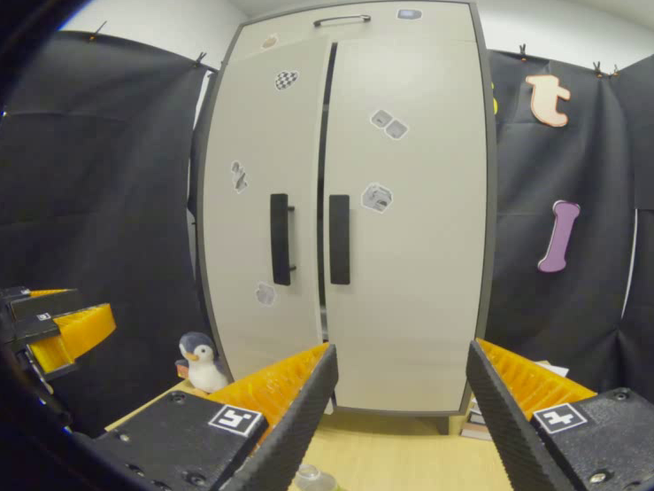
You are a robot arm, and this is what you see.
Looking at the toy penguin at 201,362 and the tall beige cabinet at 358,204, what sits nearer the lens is the tall beige cabinet.
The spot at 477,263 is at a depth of 14.9 inches.
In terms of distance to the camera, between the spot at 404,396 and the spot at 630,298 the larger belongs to the spot at 630,298.
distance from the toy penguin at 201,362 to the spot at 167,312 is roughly 21.7 inches
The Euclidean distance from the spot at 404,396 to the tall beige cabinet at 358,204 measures 15.6 inches.
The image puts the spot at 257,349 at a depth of 20.5 inches.
